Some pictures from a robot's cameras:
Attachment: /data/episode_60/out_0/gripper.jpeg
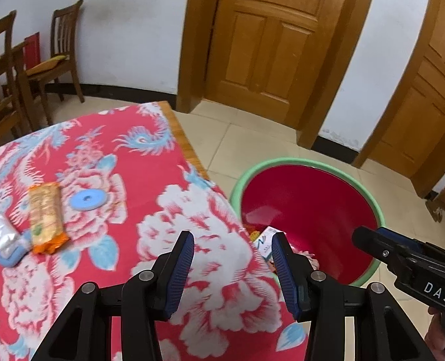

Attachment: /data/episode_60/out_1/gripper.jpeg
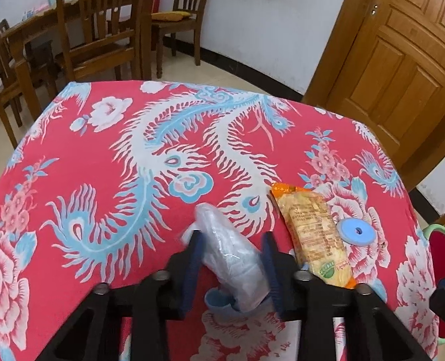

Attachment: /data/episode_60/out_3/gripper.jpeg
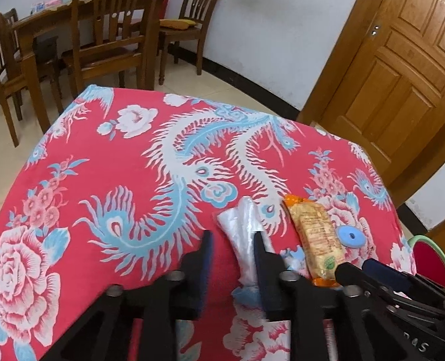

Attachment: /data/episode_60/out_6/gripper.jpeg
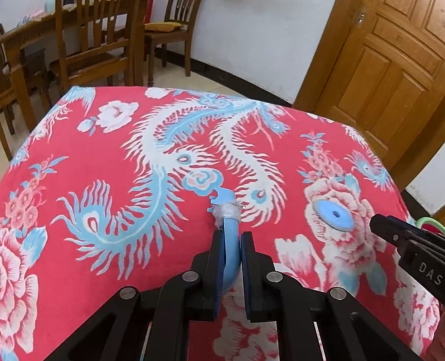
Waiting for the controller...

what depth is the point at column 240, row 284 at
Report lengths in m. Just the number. 0.132
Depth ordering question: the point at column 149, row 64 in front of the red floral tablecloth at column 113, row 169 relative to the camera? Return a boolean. false
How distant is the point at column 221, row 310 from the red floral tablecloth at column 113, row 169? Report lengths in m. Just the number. 0.155
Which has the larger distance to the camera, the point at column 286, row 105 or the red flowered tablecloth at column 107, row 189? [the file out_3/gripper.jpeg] point at column 286, row 105
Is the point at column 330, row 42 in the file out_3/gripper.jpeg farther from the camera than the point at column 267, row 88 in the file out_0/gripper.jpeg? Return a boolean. false
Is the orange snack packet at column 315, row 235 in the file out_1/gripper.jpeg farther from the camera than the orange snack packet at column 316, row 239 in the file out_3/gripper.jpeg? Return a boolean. false
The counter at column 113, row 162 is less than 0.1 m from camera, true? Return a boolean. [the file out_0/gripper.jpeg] false
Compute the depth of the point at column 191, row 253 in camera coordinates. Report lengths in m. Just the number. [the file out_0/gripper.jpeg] 0.114
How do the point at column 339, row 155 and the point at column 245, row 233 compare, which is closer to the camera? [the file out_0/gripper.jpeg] point at column 245, row 233
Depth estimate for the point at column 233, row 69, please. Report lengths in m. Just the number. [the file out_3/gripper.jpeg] 1.467
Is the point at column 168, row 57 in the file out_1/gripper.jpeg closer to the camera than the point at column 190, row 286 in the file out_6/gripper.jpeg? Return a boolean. false
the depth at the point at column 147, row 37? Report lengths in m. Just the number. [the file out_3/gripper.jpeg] 0.732
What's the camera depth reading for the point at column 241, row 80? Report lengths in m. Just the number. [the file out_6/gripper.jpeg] 1.418
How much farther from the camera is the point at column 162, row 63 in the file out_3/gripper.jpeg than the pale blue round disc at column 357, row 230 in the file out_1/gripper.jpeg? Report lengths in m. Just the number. 1.106
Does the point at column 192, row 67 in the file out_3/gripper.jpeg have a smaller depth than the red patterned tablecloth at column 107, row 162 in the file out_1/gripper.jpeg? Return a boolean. false
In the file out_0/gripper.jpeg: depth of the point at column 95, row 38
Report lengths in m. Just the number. 1.048
